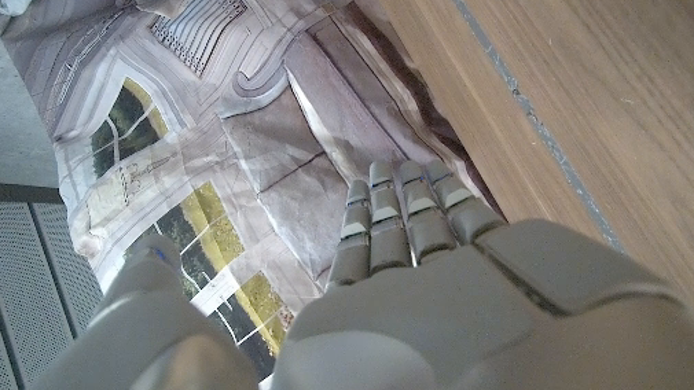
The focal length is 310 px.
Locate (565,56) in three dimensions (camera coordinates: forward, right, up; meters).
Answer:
(0.206, 0.151, 0.088)

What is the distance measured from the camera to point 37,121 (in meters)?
1.179

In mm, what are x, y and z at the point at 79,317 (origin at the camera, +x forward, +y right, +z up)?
(1321, -1099, -466)

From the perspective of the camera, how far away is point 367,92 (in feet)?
1.850

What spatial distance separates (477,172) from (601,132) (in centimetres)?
35.0

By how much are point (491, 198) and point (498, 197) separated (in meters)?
0.046

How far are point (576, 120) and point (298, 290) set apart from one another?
470 mm

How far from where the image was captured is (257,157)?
1.966 feet

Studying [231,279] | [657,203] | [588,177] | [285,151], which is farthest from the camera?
[285,151]

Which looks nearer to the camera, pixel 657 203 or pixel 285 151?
pixel 657 203

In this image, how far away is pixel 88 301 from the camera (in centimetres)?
137.8

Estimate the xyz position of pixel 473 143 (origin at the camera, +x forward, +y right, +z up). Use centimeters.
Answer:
(48.3, 20.3, 7.6)

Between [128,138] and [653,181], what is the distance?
0.884m

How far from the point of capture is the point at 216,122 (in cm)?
65.4

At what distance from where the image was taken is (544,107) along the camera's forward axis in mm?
257

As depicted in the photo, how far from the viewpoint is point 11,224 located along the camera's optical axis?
1.291m

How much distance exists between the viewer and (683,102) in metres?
0.145

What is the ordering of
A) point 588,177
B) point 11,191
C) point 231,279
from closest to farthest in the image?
point 588,177 → point 231,279 → point 11,191

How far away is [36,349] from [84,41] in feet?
3.533

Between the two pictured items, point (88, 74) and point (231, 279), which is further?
point (88, 74)

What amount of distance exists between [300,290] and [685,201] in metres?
0.502

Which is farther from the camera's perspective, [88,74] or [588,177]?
[88,74]

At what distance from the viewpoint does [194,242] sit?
572mm
